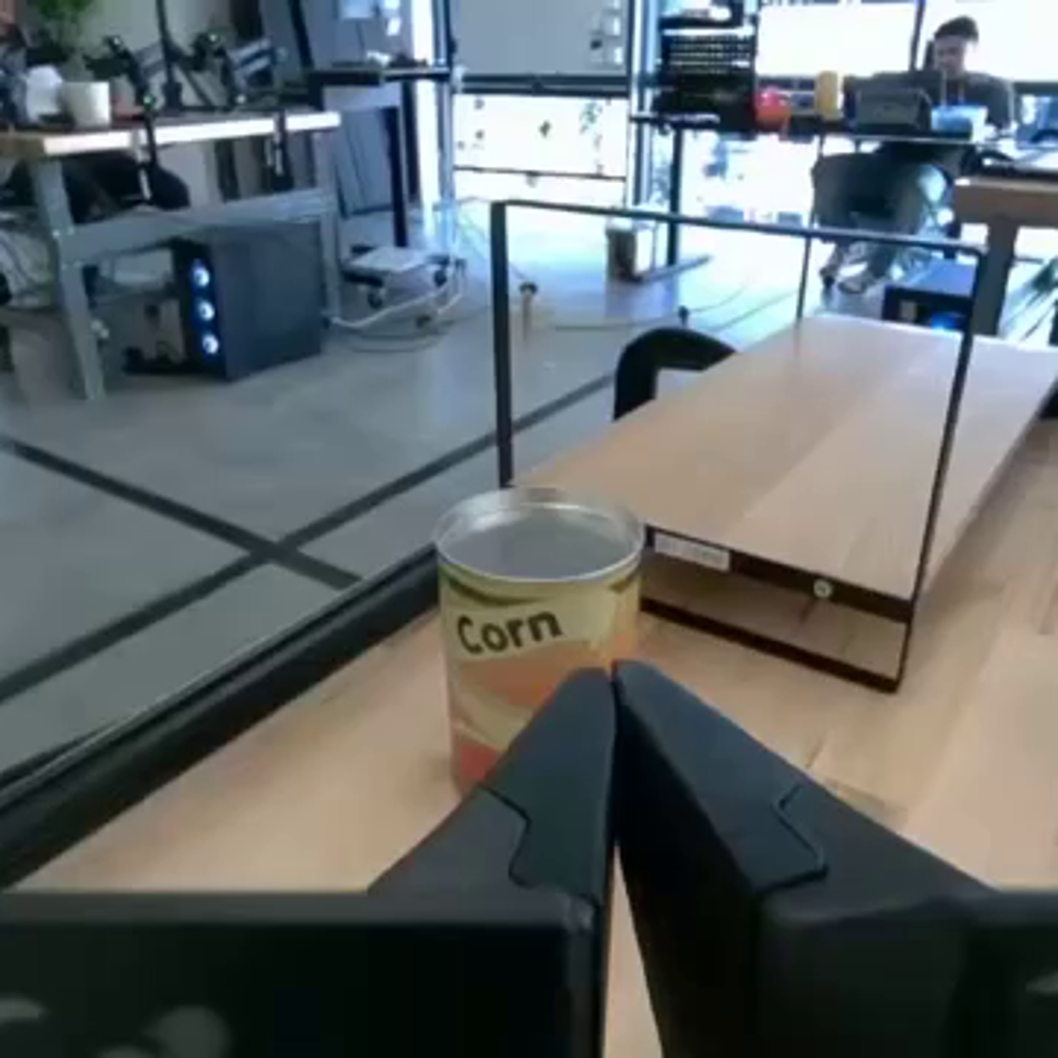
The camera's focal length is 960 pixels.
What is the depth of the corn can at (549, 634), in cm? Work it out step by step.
Real size ≈ 6.2 cm
Edge pixels: (443, 642), (636, 628)
Size in the image = √((636 - 443)² + (642 - 628)²) = 194 px
Depth = focal length × real size / size in the image = 960 × 6.2 / 194 = 30.7 cm
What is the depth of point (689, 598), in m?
0.46
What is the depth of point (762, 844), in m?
0.07
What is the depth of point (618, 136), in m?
3.99
